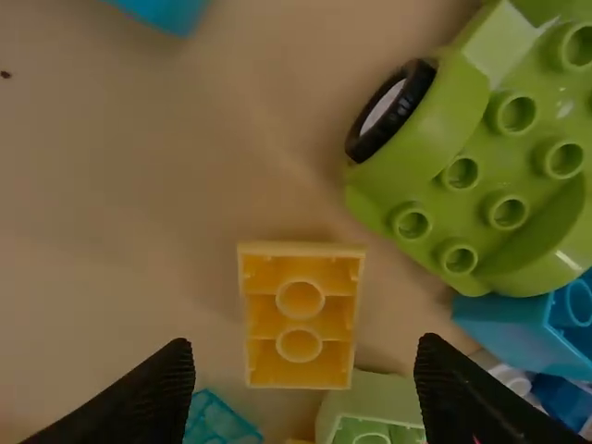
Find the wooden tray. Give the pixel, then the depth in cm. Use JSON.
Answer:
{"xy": [120, 185], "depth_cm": 10.9}

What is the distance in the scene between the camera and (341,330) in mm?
102

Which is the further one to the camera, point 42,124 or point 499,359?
point 499,359

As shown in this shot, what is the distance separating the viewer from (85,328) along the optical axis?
13.4cm

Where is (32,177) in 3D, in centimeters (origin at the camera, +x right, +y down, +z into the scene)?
(-8.2, -1.5, 10.9)

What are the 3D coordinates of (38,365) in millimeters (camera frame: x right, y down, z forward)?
(-107, 56, 143)

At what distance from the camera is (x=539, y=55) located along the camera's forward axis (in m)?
0.072

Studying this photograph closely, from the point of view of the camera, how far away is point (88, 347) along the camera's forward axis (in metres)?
0.138

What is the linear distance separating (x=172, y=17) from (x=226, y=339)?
4.13 inches

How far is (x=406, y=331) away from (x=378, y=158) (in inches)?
3.10

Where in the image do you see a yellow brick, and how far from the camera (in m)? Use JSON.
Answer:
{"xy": [300, 317], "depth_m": 0.100}

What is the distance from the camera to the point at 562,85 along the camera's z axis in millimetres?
74

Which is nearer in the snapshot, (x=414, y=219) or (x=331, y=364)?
(x=414, y=219)

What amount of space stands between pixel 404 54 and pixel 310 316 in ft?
0.242

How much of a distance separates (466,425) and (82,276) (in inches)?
4.84

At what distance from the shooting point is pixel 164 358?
78mm

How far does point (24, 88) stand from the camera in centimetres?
9.8

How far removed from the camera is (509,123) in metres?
0.078
